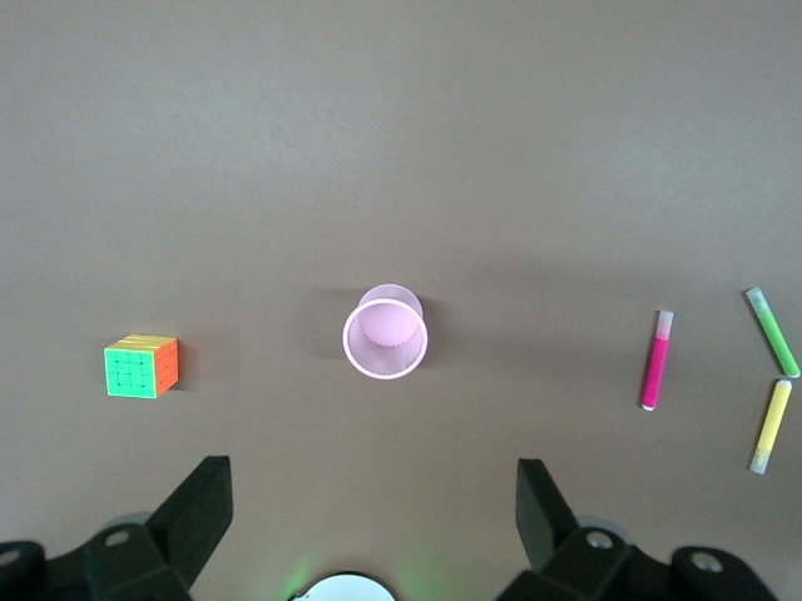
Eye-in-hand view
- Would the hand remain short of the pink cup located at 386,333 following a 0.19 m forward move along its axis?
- yes
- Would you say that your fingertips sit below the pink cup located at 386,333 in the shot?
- yes
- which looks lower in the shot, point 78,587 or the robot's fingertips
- point 78,587
